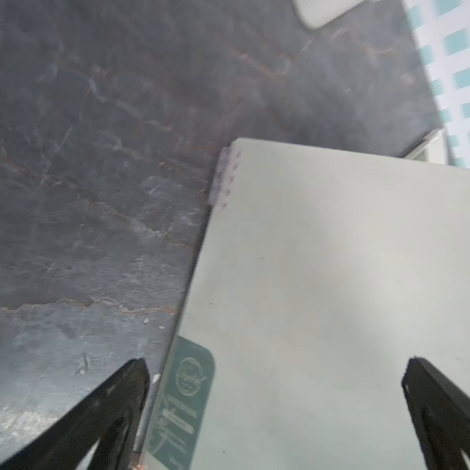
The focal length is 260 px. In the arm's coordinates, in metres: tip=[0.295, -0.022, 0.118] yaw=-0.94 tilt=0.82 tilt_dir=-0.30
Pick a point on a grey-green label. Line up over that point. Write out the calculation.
Grey-green label: at (180, 407)
Spot straight below the gripper: (168, 306)
Offset right in the picture ≈ 0.001 m
Offset up in the picture ≈ -0.058 m
Picture right, in the arm's axes = (cos(yaw), sin(yaw)) = (cos(-0.94), sin(-0.94)) = (0.590, -0.808)
Picture up, in the arm's axes = (-sin(yaw), cos(yaw)) = (0.808, 0.590)
Move = offset right × picture right + offset up × picture up = 0.001 × (0.590, -0.808) + (-0.058) × (0.808, 0.590) = (-0.046, -0.035) m
New position = tip + move = (0.295, -0.022) + (-0.046, -0.035) = (0.249, -0.057) m
Length of the move = √((-0.046)² + (-0.035)²) = 0.058 m
Lined up before the move (within 0.02 m)? 0.058 ≥ 0.02, so no
